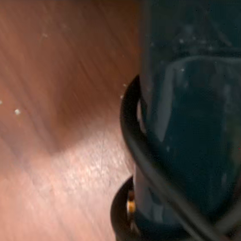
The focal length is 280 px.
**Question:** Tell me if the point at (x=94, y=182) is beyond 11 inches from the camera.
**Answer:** no

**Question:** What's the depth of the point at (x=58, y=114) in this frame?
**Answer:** 4.5 inches

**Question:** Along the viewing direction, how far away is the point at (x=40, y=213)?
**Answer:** 5.1 inches

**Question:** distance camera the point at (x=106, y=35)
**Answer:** 4.0 inches

